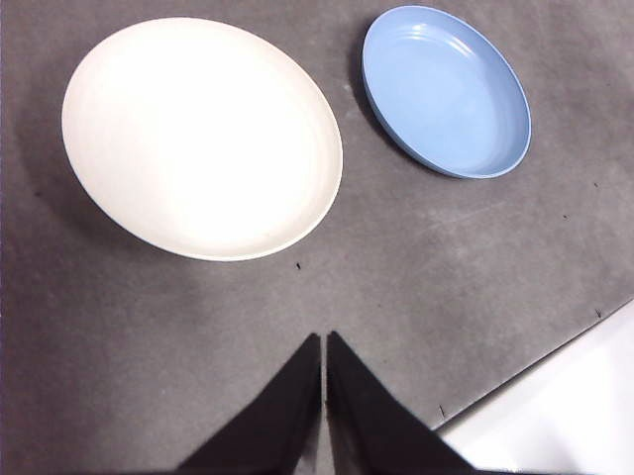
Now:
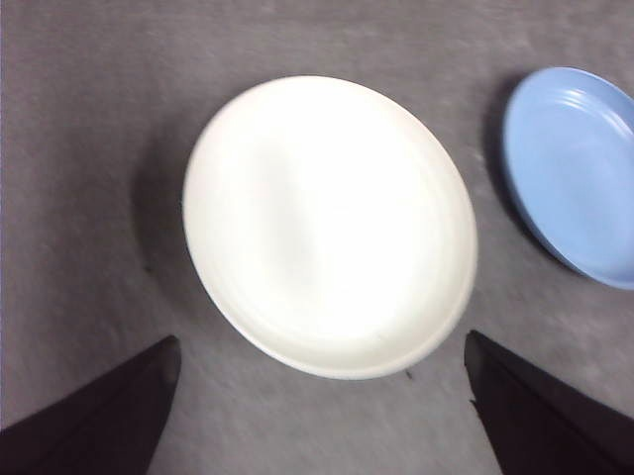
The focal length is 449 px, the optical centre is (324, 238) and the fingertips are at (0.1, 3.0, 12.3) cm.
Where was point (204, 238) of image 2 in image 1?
[86, 158]
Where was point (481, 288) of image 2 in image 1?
[358, 193]
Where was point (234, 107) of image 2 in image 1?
[105, 47]
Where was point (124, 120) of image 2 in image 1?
[3, 69]
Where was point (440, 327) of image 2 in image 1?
[317, 218]
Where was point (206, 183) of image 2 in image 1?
[84, 113]
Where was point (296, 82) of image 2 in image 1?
[163, 23]
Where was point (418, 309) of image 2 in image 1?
[299, 208]
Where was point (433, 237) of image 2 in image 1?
[308, 151]
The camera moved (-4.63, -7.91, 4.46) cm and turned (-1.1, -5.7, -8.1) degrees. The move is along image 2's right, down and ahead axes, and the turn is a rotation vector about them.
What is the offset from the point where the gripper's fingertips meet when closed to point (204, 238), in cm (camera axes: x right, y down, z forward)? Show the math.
Same point in image 1: (86, 158)
Lens distortion: small
With the camera's turn undone = (86, 158) rotated by (1.1, 5.7, 8.1) degrees = (153, 124)
Parallax in y = 124 − 238 = -114 px
Pixels from centre = 124 − 238 = -114 px
Depth = (focal length × move down − pixels from centre × move ahead) ÷ parallax = (449 × (-7.91) − (-114) × 4.46) ÷ (-114) = (-3551.59 − (-508.44)) ÷ (-114) = -3043.15 ÷ (-114) = 26.7 cm
Right of the camera = (x − centre x) × depth ÷ focal length = (204 − 324) × 26.7 ÷ 449 = -7.1 cm
Down from the camera = (y − centre y) × depth ÷ focal length = (238 − 238) × 26.7 ÷ 449 = 0.0 cm
Offset = (right, down, depth) − fingertips = (-7.1, 0.0, 26.7) − (0.1, 3.0, 12.3) = (-7.2, -3.0, 14.4) cm
If I closed now, would that point be between the fingertips? no
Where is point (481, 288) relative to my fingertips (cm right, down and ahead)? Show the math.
Same point in image 1: (358, 193)
Lens distortion: small
With the camera's turn undone = (358, 193) rotated by (1.1, 5.7, 8.1) degrees = (410, 192)
Parallax in y = 192 − 288 = -96 px
Pixels from centre = 192 − 238 = -46 px
Depth = (focal length × move down − pixels from centre × move ahead) ÷ parallax = (449 × (-7.91) − (-46) × 4.46) ÷ (-96) = (-3551.59 − (-205.16)) ÷ (-96) = -3346.43 ÷ (-96) = 34.9 cm
Right of the camera = (x − centre x) × depth ÷ focal length = (481 − 324) × 34.9 ÷ 449 = 12.2 cm
Down from the camera = (y − centre y) × depth ÷ focal length = (288 − 238) × 34.9 ÷ 449 = 3.9 cm
Offset = (right, down, depth) − fingertips = (12.2, 3.9, 34.9) − (0.1, 3.0, 12.3) = (12.1, 0.9, 22.6) cm
If I closed now, would that point be between the fingertips? no
